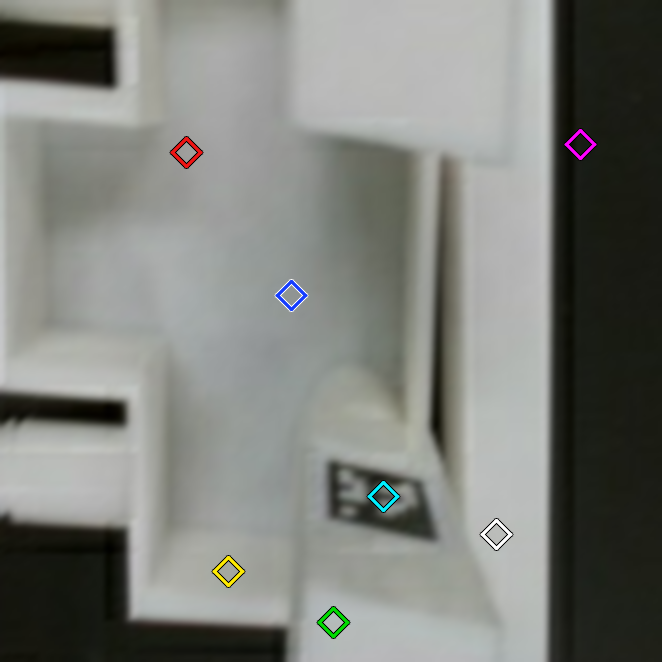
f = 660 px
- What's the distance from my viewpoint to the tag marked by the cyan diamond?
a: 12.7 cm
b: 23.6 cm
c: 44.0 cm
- a
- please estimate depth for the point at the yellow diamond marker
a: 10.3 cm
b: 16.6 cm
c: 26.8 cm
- b
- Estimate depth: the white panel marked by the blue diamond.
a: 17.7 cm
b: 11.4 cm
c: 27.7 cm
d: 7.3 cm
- a
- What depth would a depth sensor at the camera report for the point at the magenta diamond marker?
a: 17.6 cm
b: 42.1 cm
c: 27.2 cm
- a
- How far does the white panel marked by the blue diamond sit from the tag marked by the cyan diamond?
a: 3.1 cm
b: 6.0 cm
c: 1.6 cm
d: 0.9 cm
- b
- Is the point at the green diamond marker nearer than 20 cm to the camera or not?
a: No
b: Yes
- b
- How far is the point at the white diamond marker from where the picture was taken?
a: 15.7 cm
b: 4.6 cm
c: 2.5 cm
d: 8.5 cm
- a
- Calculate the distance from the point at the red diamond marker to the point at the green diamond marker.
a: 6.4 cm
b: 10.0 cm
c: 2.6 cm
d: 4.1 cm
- b
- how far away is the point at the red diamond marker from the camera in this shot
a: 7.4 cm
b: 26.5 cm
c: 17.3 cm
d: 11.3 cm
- c
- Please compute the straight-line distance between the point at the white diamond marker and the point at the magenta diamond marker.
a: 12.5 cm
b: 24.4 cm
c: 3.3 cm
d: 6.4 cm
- d
